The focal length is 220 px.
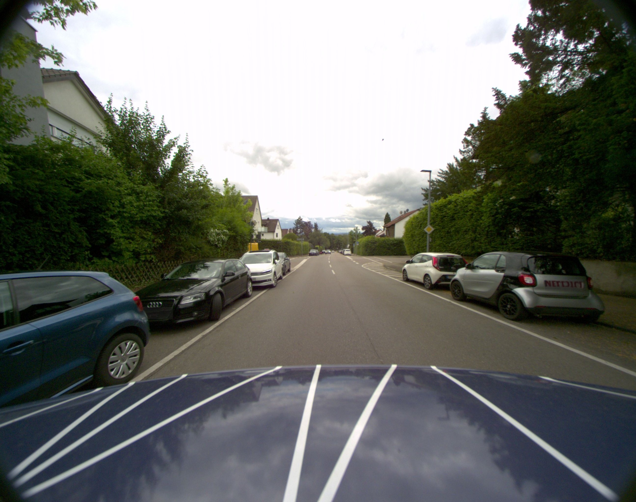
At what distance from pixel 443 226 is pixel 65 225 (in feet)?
56.2

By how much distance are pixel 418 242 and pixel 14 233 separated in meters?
20.8

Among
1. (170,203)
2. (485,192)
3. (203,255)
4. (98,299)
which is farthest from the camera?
(203,255)

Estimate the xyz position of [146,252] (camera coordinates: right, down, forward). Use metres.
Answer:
(-6.09, -0.03, 7.85)

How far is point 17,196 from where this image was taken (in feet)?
14.3

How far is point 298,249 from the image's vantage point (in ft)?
152

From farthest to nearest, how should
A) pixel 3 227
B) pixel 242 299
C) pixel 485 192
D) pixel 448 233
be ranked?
pixel 448 233
pixel 485 192
pixel 242 299
pixel 3 227

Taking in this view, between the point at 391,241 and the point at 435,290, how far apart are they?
34297 mm

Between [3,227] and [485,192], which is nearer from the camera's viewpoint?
[3,227]

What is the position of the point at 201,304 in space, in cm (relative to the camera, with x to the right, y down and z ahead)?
(-250, 108, 474)

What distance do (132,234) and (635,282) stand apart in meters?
14.9

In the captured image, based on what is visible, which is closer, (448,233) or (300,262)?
(448,233)

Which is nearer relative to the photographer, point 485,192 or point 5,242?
point 5,242

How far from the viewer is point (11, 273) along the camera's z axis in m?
4.43

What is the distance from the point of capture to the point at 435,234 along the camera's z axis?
15.9 metres

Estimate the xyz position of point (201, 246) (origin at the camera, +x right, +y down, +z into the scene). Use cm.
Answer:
(-608, -35, 1153)

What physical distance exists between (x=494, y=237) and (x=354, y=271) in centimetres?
892

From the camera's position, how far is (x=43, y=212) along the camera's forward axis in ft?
15.8

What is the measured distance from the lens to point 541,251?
9313 mm

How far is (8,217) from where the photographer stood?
4.42m

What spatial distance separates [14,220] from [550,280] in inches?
436

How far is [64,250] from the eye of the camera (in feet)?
17.4

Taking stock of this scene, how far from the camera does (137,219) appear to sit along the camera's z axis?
6.99 m
